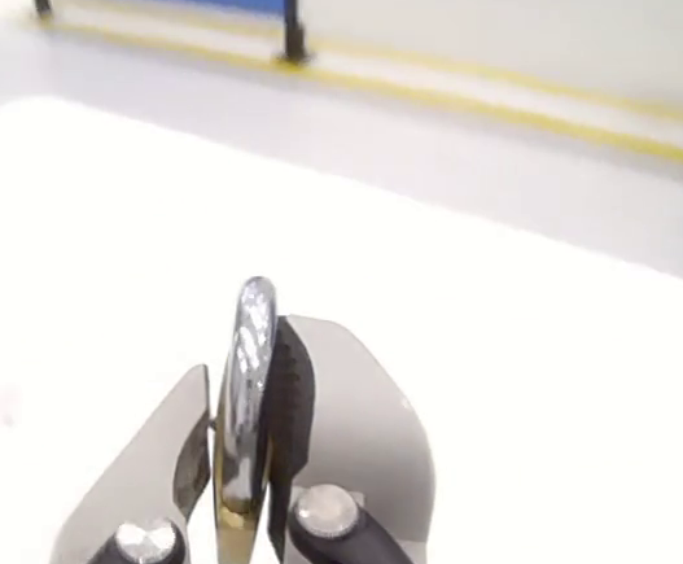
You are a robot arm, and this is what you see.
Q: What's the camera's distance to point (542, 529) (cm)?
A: 25.1 cm.
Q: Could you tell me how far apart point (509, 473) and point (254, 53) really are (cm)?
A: 246.8 cm.
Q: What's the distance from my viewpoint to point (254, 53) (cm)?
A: 250.9 cm.
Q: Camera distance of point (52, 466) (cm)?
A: 25.8 cm.
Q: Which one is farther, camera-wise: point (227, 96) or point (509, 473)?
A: Point (227, 96).
